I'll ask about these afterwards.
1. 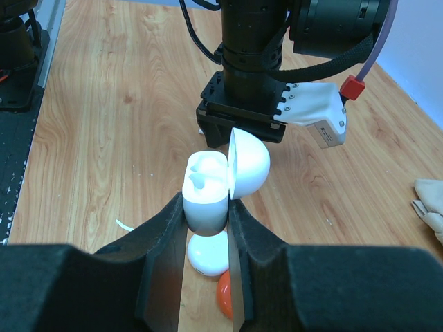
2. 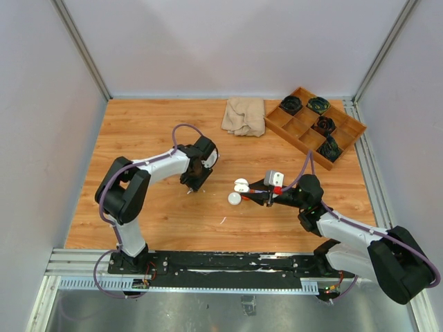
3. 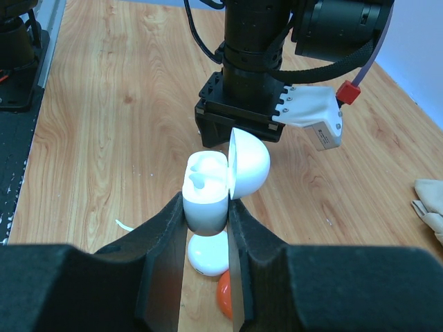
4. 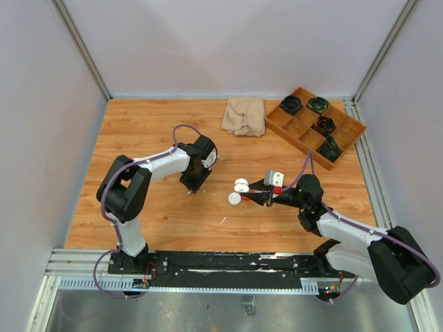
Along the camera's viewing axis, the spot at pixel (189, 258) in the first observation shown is 26.5 centimetres out.
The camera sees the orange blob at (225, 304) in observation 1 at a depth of 24.0 centimetres.
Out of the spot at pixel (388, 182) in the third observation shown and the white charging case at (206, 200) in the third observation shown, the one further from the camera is the spot at pixel (388, 182) in the third observation shown.
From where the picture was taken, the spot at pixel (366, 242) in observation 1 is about 33.4 centimetres away.
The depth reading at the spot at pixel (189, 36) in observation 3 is 56.2 centimetres.
